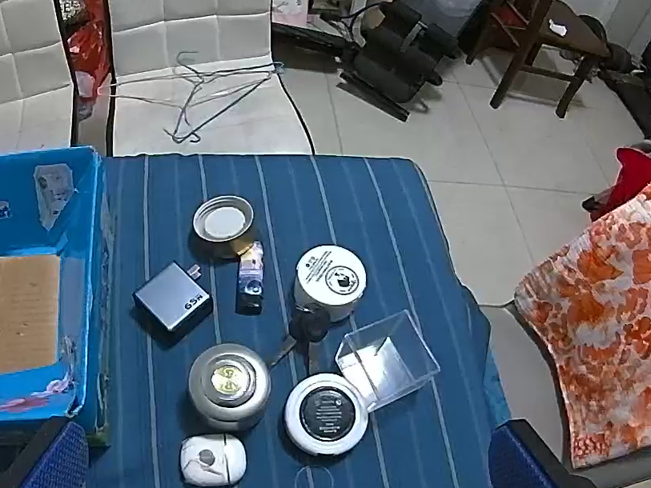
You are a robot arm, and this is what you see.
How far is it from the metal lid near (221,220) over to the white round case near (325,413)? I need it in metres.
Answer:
About 0.219 metres.
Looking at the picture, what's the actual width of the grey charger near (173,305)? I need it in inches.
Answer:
About 2.1 inches.
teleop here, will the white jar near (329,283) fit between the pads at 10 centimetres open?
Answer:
Yes.
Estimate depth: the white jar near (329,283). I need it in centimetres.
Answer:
About 46.0 centimetres.
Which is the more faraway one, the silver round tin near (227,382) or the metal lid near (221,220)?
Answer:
The metal lid.
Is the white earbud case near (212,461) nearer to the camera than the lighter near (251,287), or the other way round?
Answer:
The white earbud case.
